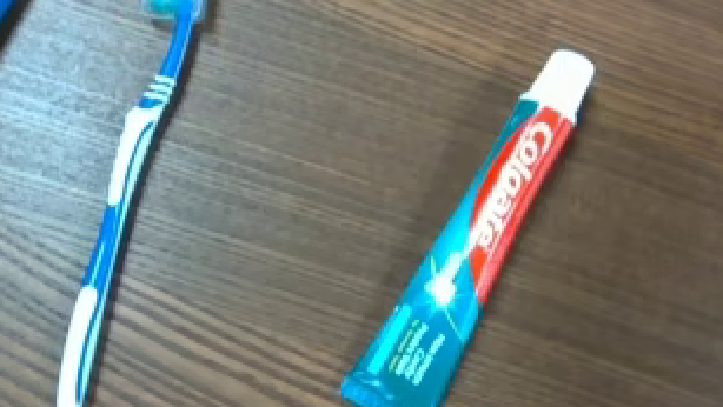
The segment joining the surface at 665,205 and the surface at 276,154 has a length of 5.6 inches.
The surface at 354,201 and the surface at 288,344 sit about 2.3 inches from each other.
The camera is separated from the surface at 234,217 by 11.0 inches.
The camera is separated from the surface at 276,154 by 11.2 inches.
Along the camera's viewing axis, the surface at 319,123 is 11.3 inches out.
